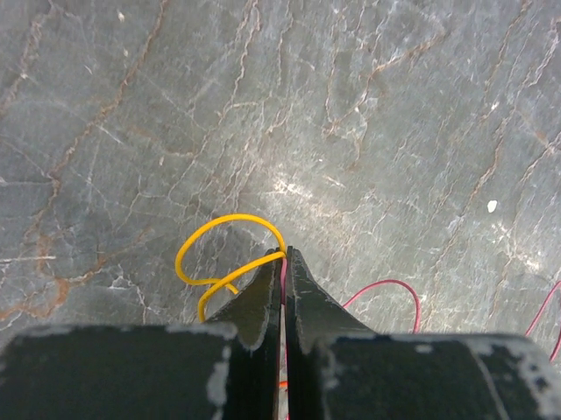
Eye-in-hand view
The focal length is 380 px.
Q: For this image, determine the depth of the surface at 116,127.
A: 14.1 cm
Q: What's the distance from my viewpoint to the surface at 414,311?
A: 19.9 cm
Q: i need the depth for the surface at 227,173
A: 15.7 cm
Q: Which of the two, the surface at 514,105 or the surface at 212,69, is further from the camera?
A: the surface at 514,105
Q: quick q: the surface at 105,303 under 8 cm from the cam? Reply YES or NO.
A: NO
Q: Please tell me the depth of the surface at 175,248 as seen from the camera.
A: 15.3 cm
